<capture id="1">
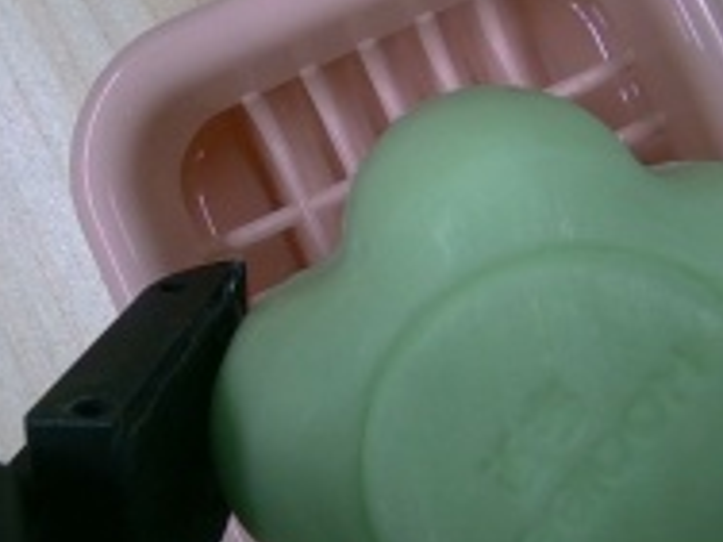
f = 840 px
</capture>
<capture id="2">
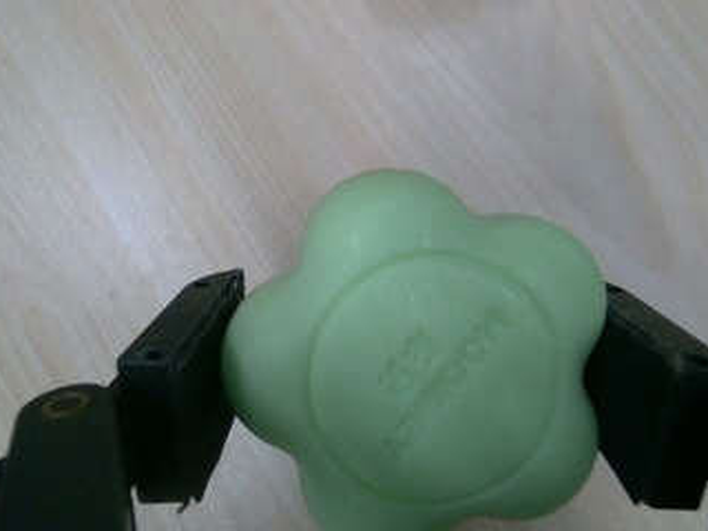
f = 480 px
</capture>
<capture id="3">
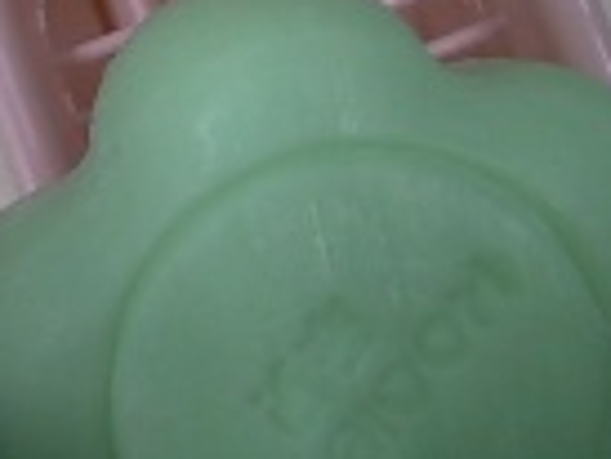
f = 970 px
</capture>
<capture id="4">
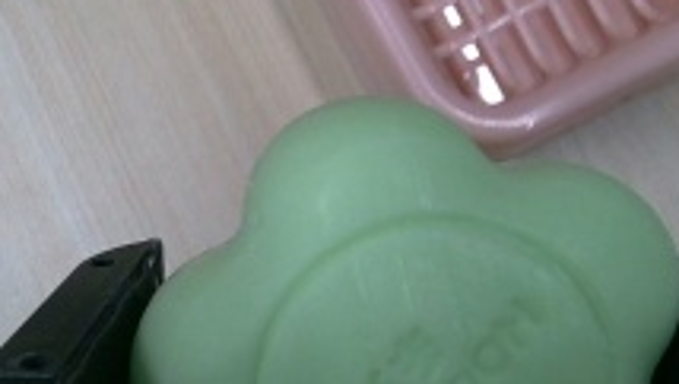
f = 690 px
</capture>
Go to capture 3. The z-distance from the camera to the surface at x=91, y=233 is 2.8 inches.
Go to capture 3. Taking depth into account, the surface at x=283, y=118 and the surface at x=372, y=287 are 0.5 inches apart.
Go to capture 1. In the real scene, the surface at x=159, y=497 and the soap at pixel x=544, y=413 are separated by 1.3 inches, point to point.
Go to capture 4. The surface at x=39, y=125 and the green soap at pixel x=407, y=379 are 5.3 inches apart.
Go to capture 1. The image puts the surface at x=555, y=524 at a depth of 2.6 inches.
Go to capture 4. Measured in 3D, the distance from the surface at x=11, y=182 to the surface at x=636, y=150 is 6.0 inches.
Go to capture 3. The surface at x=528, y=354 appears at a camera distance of 2.8 inches.
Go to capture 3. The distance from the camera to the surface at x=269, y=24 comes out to 2.8 inches.
